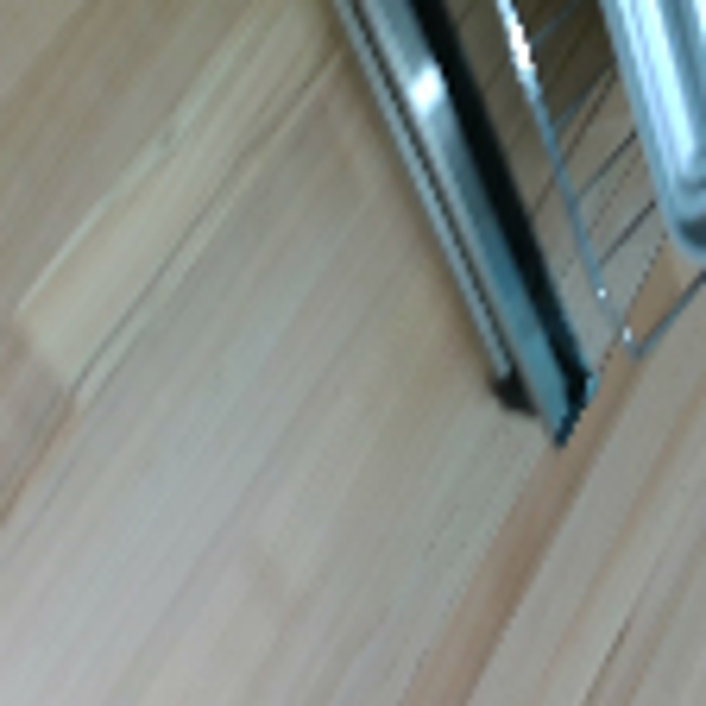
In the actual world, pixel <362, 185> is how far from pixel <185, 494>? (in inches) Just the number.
4.5
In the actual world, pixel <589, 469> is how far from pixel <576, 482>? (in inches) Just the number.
0.4
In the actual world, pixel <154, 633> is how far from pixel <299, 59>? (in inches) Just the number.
6.7
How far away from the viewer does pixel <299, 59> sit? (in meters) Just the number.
0.294
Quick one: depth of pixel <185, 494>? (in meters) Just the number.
0.292
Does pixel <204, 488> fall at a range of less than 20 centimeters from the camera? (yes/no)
no
